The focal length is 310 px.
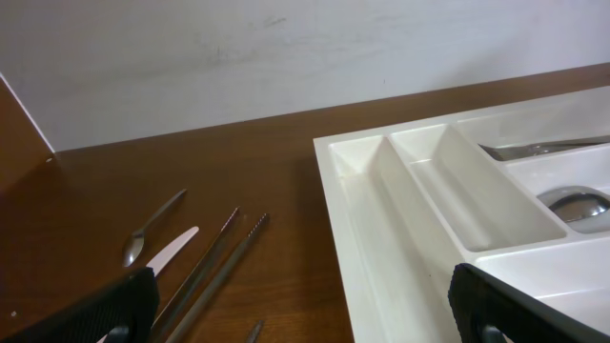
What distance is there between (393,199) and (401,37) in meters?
0.34

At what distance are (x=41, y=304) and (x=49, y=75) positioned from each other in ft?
1.48

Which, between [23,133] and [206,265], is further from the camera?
[23,133]

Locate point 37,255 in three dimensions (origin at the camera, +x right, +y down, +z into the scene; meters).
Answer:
(-0.337, 0.105, 0.384)

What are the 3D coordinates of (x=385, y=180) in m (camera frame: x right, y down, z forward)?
(0.100, 0.010, 0.394)

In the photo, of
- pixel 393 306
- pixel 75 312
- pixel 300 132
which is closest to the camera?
pixel 75 312

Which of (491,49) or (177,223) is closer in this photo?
(177,223)

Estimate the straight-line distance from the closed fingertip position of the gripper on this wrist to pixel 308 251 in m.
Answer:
0.23

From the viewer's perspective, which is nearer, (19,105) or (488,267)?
(488,267)

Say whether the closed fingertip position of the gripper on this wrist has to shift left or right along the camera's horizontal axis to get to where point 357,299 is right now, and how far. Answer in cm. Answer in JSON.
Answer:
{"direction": "right", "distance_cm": 3.6}

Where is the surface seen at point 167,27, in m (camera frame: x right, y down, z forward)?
(-0.242, -0.253, 0.533)

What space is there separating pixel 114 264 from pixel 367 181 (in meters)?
0.32

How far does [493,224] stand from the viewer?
31.3 centimetres

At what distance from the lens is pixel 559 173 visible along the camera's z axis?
314mm

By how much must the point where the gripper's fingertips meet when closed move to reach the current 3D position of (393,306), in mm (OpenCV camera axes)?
(74, 79, 164)

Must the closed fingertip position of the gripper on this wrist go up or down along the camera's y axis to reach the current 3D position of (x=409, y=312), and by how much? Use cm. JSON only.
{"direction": "down", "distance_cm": 8.2}

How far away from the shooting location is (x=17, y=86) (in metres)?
0.58

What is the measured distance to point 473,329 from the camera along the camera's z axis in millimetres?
84

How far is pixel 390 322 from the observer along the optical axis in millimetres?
248

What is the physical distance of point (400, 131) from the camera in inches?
15.38

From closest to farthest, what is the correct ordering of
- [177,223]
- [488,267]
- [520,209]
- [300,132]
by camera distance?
[488,267]
[520,209]
[177,223]
[300,132]

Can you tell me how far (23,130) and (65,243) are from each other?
35.3cm

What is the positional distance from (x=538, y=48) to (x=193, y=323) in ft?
2.32

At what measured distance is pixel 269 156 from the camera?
49.4 cm

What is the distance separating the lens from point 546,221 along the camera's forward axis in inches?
9.85

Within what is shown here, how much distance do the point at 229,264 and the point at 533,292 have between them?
0.27m

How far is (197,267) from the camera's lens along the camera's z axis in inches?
12.77
